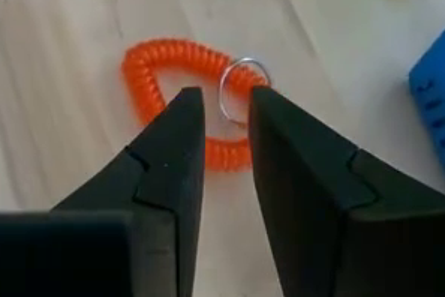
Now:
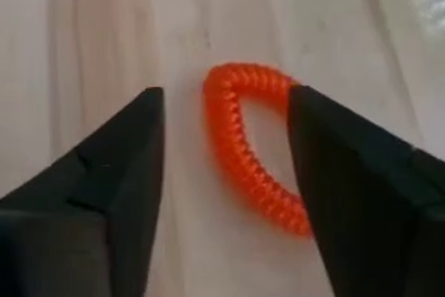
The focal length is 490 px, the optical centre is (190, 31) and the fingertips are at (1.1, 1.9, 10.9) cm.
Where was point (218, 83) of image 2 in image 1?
[133, 63]
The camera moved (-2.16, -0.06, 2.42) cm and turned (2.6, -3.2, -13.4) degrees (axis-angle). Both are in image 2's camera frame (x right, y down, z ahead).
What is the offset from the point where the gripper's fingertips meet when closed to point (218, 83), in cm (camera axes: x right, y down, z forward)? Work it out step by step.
Same point in image 1: (133, 63)
Lens distortion: small
With the camera's turn undone = (133, 63) rotated by (-2.6, 3.2, 13.4) degrees = (152, 74)
Shift in x = 152 - 218 = -66 px
Pixels from centre = 152 - 190 = -38 px
Depth = (focal length * move right - pixels from centre * move ahead) / shift = (490 * (-2.16) - (-38) * 2.42) / (-66) = (-1058.4 - (-91.96)) / (-66) = -966.44 / (-66) = 14.6 cm
Right of the camera = (x - centre x) * depth / focal length = (218 - 190) * 14.6 / 490 = 0.8 cm
Down from the camera = (y - centre y) * depth / focal length = (83 - 31) * 14.6 / 490 = 1.5 cm
From the fingertips = (right, down, depth) - fingertips = (0.8, 1.5, 14.6) - (1.1, 1.9, 10.9) = (-0.3, -0.4, 3.7) cm
Between the fingers? no
